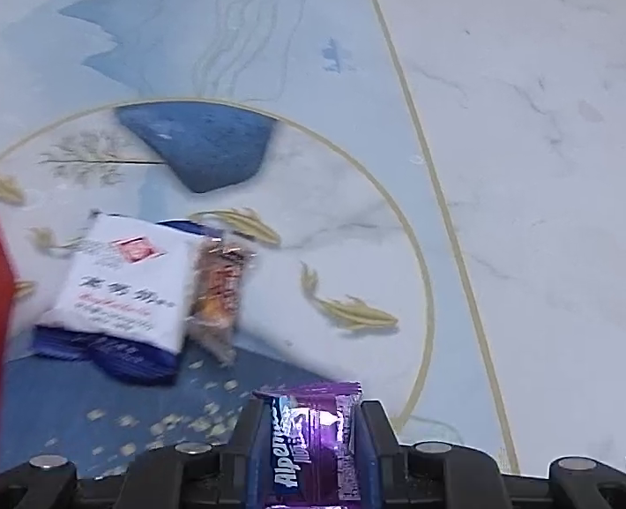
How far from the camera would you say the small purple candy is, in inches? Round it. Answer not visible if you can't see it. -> 6 inches
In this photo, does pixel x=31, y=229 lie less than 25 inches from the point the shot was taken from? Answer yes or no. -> yes
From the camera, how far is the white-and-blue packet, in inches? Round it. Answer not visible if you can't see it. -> 11 inches
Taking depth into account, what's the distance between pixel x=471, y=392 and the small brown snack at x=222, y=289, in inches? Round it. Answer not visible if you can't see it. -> 5 inches
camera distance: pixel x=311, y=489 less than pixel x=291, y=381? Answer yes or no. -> yes
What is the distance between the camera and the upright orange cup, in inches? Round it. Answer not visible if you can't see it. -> not visible
